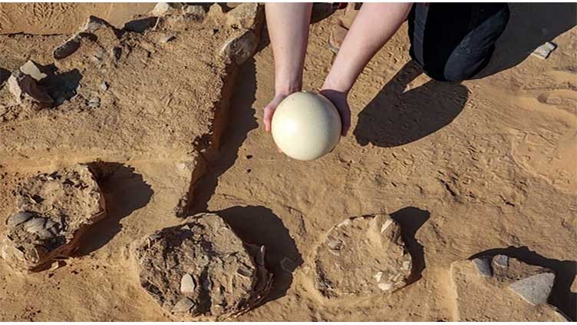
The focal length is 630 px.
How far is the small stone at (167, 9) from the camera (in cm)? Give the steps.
Edge pixels: (150, 13), (181, 4)
True size ≈ 14.1 cm
Apparent size = √((181 - 150)² + (13 - 4)²) = 32 px
Depth = focal length × true size / apparent size = 630 × 14.1 / 32 = 277.6 cm
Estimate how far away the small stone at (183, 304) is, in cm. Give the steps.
Edge pixels: (174, 304), (195, 304)
True size ≈ 6.4 cm
Apparent size = 195 - 174 = 21 px
Depth = focal length × true size / apparent size = 630 × 6.4 / 21 = 192.0 cm
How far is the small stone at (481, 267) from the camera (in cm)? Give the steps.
Edge pixels: (471, 261), (490, 262)
True size ≈ 5.8 cm
Apparent size = √((490 - 471)² + (262 - 261)²) = 19 px
Depth = focal length × true size / apparent size = 630 × 5.8 / 19 = 192.3 cm
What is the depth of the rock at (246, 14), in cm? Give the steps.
Edge pixels: (226, 16), (262, 16)
True size ≈ 15.4 cm
Apparent size = 262 - 226 = 36 px
Depth = focal length × true size / apparent size = 630 × 15.4 / 36 = 269.5 cm
